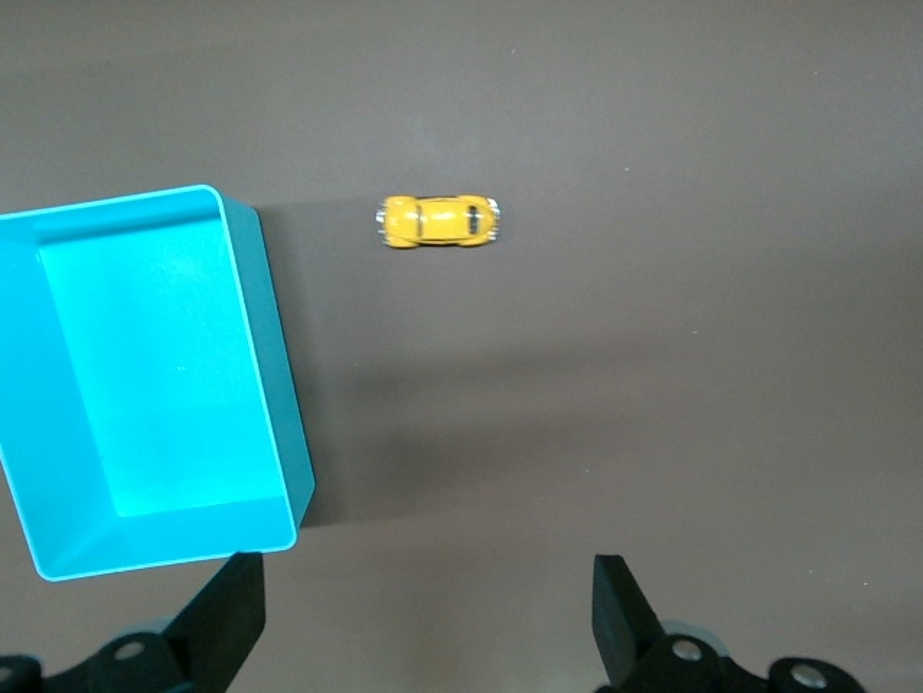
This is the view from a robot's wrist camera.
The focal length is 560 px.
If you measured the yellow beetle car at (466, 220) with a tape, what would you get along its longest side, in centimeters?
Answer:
Roughly 11.5cm.
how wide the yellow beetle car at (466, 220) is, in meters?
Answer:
Roughly 0.044m.
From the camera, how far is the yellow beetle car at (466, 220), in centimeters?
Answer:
Roughly 53.0cm.
